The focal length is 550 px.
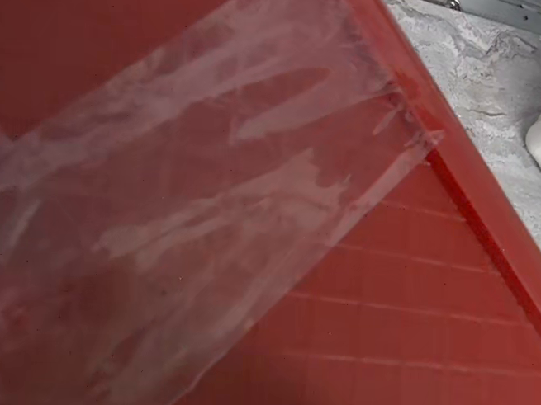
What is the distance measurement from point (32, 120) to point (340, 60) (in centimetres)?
6.1

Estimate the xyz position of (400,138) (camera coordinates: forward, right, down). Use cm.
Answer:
(12.2, 3.0, -1.4)

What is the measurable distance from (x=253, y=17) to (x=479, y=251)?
0.069 m

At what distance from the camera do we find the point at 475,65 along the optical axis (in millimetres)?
414

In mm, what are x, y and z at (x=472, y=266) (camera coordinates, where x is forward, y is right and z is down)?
(120, 46, 14)

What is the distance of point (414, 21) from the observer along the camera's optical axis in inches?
15.86

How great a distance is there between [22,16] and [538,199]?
15.59 inches

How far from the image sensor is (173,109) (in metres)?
0.108

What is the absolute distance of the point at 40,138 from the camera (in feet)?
0.323

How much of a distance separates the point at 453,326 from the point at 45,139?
0.085 meters

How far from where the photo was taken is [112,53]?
0.347 ft

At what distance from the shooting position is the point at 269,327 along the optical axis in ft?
0.344

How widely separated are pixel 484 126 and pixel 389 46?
1.021 ft

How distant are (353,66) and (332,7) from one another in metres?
0.013

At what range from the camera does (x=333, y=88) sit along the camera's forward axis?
12.0 cm

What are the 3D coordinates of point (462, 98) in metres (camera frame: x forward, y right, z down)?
(0.403, 0.146, -0.074)

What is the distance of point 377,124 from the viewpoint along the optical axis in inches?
4.78

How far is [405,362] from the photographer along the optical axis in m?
0.110
